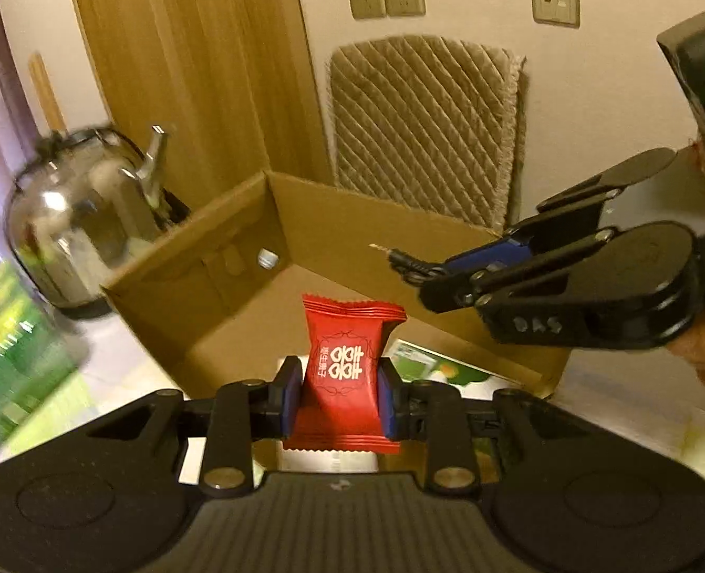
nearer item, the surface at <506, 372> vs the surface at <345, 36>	the surface at <506, 372>
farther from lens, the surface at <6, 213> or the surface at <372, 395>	the surface at <6, 213>
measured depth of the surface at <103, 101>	48.8 cm
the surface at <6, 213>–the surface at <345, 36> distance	73.7 cm
